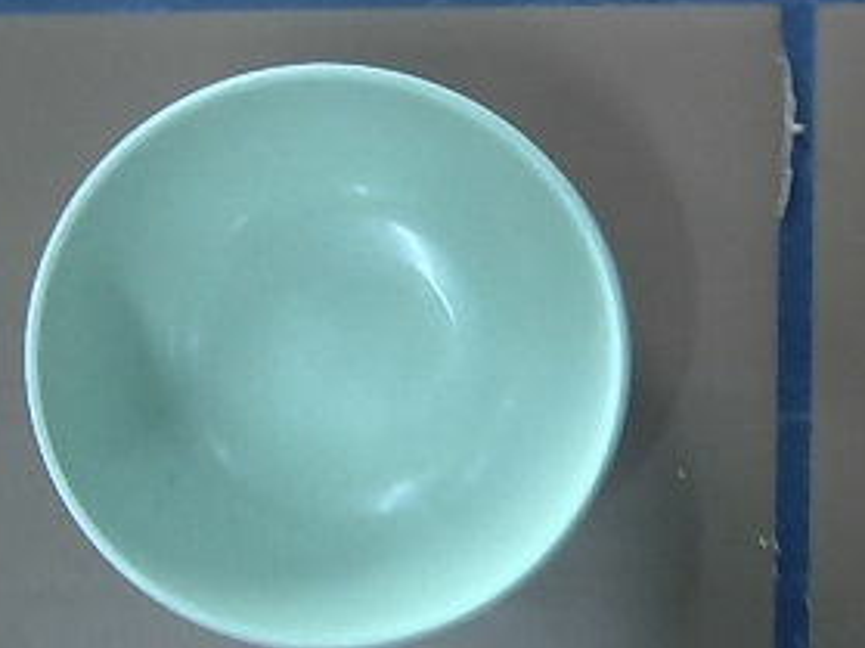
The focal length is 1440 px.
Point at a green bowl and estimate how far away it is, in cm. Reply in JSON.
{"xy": [330, 333], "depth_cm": 39.7}
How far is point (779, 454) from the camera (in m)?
0.404
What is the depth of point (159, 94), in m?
0.400
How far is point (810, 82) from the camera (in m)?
0.394
